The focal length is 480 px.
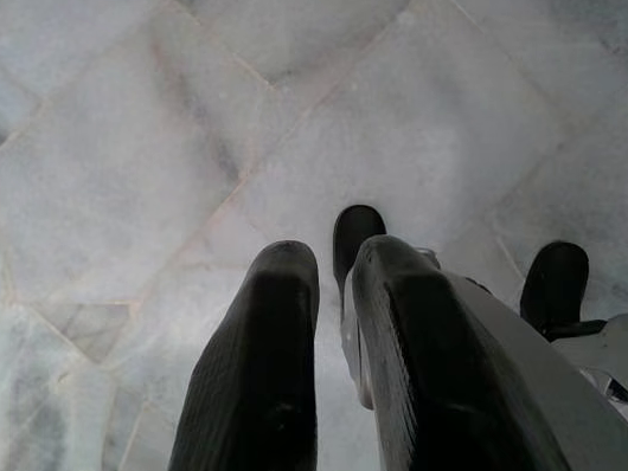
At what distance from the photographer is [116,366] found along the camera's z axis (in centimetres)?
68.0

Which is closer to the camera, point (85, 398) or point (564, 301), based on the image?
point (564, 301)

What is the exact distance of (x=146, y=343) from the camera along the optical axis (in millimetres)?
676

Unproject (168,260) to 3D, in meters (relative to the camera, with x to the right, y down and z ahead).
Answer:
(-0.203, 0.035, 0.668)

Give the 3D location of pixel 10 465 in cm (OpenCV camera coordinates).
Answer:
(-44.6, 33.9, 69.8)

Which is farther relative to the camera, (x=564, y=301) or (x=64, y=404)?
(x=64, y=404)

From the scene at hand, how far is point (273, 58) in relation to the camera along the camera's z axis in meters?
0.647

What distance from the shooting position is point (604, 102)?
64.2 cm

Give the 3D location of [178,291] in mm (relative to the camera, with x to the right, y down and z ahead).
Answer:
(-190, 79, 670)

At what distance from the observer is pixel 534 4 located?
635mm

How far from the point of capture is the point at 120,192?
66.5 centimetres

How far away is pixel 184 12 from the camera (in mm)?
647

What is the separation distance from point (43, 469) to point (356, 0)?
80.1cm

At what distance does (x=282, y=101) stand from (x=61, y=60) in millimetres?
320

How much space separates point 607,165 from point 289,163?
1.388ft

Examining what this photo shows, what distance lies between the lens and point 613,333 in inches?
14.88

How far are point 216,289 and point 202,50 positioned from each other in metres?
0.331

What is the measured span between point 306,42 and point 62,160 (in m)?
0.380

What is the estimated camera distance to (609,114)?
64.2 cm

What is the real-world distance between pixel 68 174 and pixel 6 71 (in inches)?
6.78
